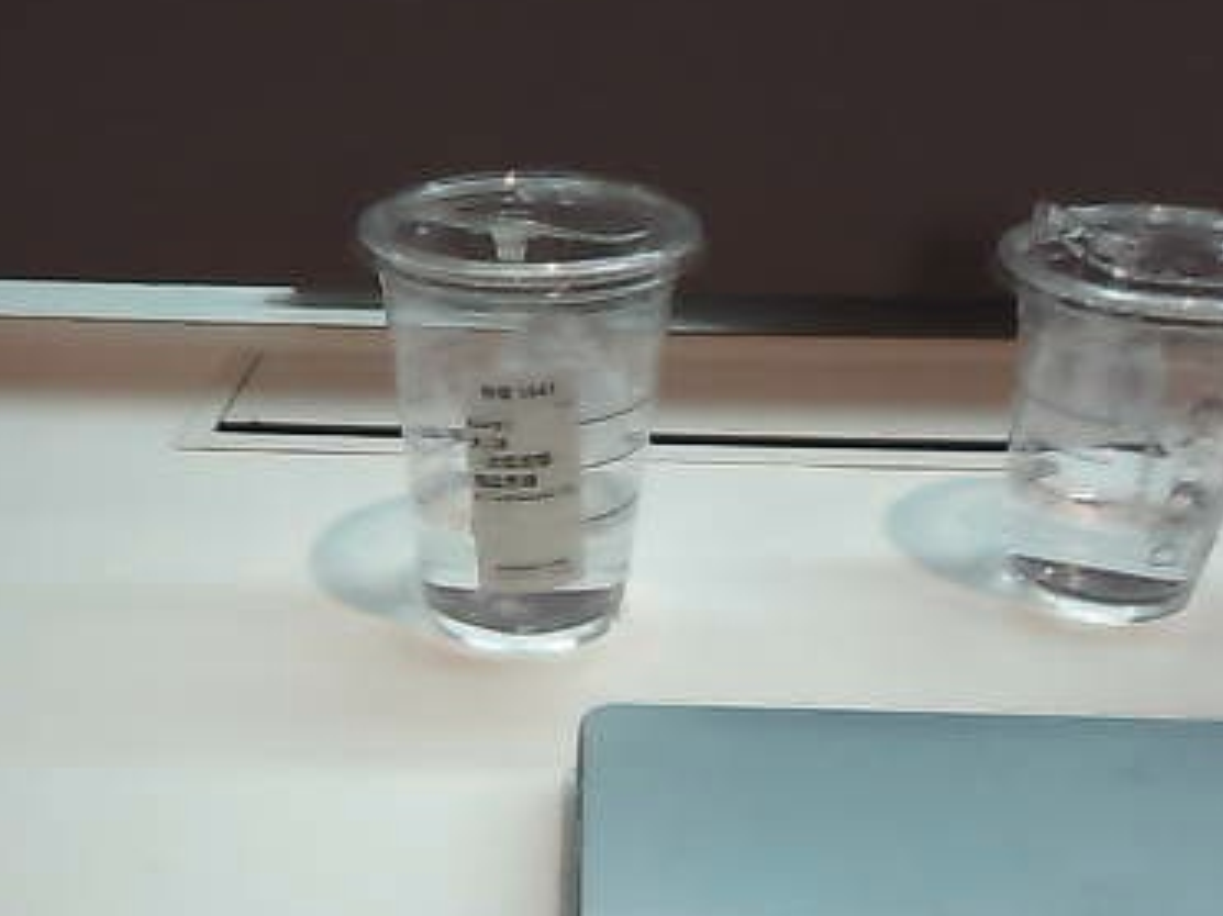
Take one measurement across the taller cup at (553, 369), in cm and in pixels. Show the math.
True size ~ 13.7 cm
Edges: (519, 172), (600, 630)
Apparent size = sqrt((600 - 519)**2 + (630 - 172)**2) = 465 px
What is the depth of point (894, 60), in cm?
62.3
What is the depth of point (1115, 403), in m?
0.430
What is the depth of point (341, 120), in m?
0.658
